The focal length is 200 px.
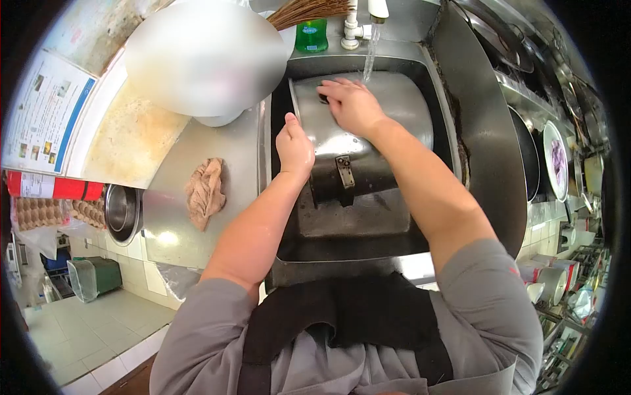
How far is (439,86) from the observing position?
1.269ft

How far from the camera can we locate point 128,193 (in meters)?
0.501

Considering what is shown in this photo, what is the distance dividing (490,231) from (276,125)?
1.509 ft

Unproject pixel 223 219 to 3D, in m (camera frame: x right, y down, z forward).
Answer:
(-0.196, 0.039, 0.433)

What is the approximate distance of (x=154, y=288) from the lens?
132.4 cm

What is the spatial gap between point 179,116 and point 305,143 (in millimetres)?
355

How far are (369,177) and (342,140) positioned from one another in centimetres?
11.2

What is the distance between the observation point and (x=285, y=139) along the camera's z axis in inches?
13.43

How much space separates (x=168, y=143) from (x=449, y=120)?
0.736 m

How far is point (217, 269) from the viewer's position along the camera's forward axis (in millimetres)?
270

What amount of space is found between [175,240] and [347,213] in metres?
0.561

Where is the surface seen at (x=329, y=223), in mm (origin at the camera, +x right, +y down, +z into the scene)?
(75, 76, 720)

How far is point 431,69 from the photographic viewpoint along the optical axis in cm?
39.0

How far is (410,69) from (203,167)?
1.990ft

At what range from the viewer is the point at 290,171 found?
1.121 ft

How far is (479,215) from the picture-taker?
19.3cm

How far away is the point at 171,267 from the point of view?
0.825 metres

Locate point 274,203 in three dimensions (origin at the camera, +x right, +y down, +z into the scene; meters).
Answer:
(-0.055, 0.002, 0.327)
